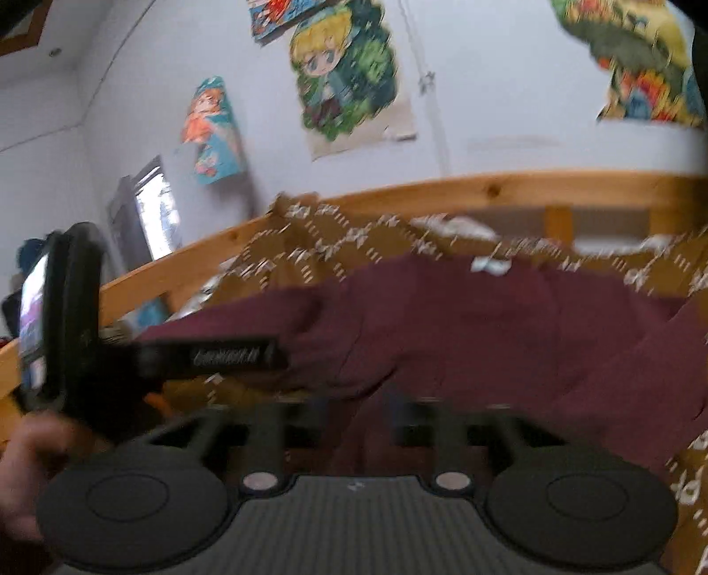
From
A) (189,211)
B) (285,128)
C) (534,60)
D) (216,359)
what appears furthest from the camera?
(189,211)

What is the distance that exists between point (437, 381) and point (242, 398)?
7.95 inches

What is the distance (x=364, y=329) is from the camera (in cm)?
38.0

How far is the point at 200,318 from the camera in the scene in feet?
1.24

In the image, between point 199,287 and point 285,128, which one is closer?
point 199,287

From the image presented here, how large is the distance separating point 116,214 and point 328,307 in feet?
5.79

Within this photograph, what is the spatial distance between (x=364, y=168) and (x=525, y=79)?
37.8 cm

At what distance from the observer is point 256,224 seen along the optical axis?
25.32 inches

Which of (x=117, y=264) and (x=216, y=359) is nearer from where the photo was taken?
(x=216, y=359)

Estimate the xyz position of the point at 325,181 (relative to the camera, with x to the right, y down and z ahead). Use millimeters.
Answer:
(-77, -292, 709)

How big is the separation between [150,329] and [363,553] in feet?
1.51

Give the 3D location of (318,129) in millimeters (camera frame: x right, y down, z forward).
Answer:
(-90, -400, 653)

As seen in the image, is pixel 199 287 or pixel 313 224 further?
pixel 199 287

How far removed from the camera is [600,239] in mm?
426

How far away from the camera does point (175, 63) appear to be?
0.76 metres

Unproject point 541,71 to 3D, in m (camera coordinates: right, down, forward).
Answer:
(0.311, -0.405, 0.386)

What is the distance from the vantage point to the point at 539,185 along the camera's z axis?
436 mm

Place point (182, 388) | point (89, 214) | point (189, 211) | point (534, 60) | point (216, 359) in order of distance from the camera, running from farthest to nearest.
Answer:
1. point (89, 214)
2. point (189, 211)
3. point (534, 60)
4. point (182, 388)
5. point (216, 359)

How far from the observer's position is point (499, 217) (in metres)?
0.51

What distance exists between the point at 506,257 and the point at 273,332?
0.29 meters

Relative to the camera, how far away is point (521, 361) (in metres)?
0.29

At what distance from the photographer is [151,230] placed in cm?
117.3

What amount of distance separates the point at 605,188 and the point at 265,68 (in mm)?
781
